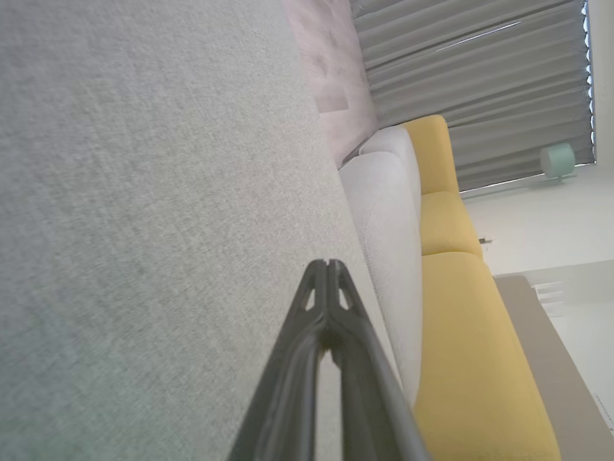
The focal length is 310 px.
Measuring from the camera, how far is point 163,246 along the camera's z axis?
138 mm

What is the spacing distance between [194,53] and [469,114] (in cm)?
363.9

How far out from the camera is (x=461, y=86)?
311.4cm

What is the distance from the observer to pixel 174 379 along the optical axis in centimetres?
13.1

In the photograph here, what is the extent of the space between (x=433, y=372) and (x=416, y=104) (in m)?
3.059

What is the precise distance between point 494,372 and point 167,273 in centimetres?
103.8

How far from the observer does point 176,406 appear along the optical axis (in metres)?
0.130

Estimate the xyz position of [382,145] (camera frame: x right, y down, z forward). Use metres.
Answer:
(0.420, -0.472, 1.746)

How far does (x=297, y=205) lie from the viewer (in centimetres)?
25.4

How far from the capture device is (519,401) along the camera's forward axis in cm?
77.3

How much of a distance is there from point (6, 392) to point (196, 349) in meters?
0.066

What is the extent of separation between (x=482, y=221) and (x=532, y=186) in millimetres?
910

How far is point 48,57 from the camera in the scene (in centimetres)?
11.3

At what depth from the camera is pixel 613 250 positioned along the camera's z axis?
164.4 centimetres

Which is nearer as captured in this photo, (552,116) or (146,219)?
(146,219)

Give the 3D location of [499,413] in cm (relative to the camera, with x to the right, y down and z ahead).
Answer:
(50.0, 47.8, 75.2)

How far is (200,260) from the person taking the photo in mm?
155

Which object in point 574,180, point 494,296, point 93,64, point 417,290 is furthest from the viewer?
point 574,180

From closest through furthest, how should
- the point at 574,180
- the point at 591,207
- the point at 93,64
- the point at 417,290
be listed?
1. the point at 93,64
2. the point at 417,290
3. the point at 591,207
4. the point at 574,180

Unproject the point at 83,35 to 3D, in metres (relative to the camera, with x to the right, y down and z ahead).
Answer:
(-0.088, -0.076, 0.126)

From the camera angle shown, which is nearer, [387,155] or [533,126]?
[387,155]

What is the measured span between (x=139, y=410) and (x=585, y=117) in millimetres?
4091

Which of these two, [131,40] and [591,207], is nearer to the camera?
[131,40]
